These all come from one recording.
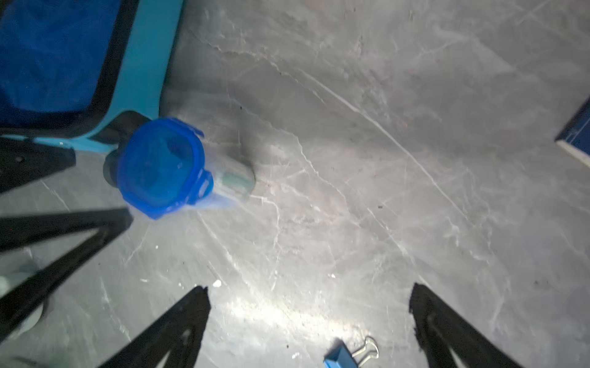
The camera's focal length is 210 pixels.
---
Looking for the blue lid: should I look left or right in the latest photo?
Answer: Left
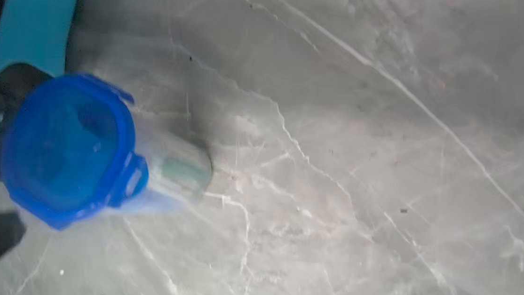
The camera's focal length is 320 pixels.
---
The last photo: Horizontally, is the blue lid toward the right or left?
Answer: Left
